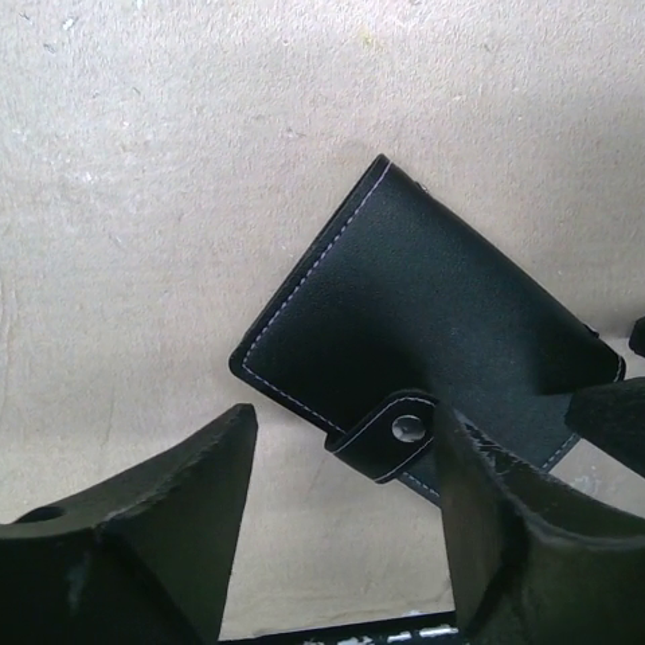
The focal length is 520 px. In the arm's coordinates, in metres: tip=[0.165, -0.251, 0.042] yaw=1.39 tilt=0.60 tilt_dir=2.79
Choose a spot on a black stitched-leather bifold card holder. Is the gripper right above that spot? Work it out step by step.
Black stitched-leather bifold card holder: at (402, 315)
Spot straight below the gripper: (341, 402)
Offset right in the picture ≈ 0.018 m
Offset up in the picture ≈ 0.027 m
Picture right, in the arm's axes = (cos(yaw), sin(yaw)) = (cos(1.39), sin(1.39)) = (0.180, 0.984)
Picture up, in the arm's axes = (-sin(yaw), cos(yaw)) = (-0.984, 0.180)
Move = offset right * picture right + offset up * picture up = 0.018 * (0.180, 0.984) + 0.027 * (-0.984, 0.180) = (-0.023, 0.023) m
Goal = tip + move = (0.165, -0.251) + (-0.023, 0.023) = (0.142, -0.228) m
Length of the move = sqrt((-0.023)^2 + 0.023^2) = 0.033 m
Lined up (within 0.02 m)? 0.033 >= 0.02, so no
